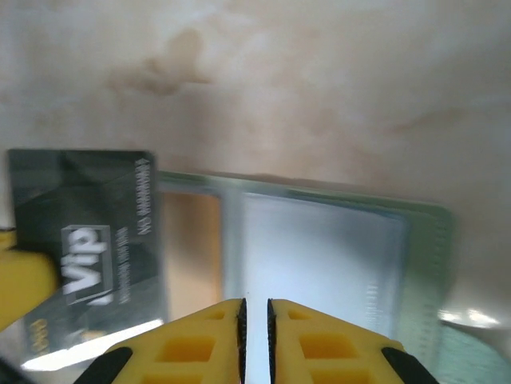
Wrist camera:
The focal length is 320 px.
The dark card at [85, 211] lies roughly 72 millimeters from the fingertips.
